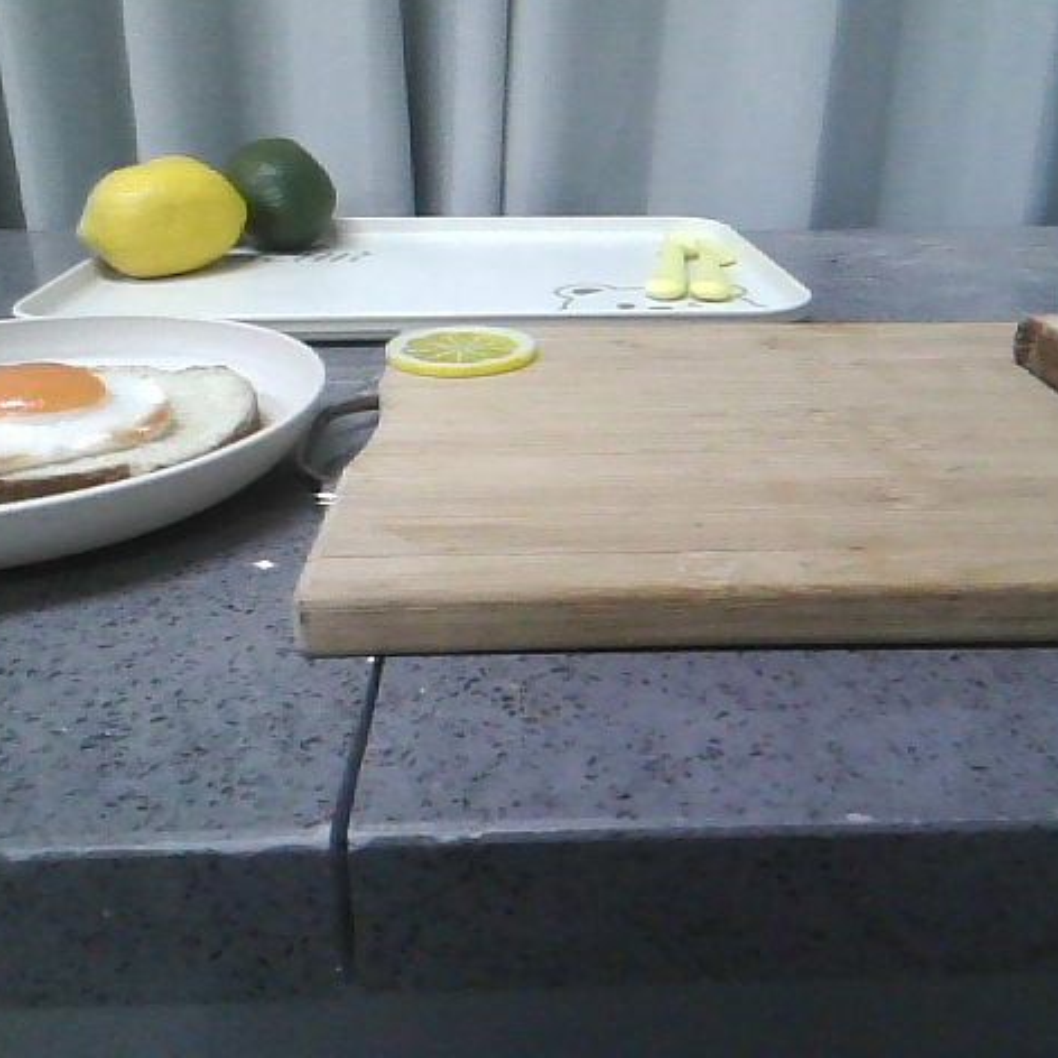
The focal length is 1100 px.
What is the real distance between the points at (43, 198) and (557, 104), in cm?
37.1
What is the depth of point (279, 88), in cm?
79.0
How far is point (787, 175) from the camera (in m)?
0.80
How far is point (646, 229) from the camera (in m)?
0.74
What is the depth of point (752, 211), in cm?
81.9
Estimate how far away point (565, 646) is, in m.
0.26
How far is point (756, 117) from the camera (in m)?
0.80
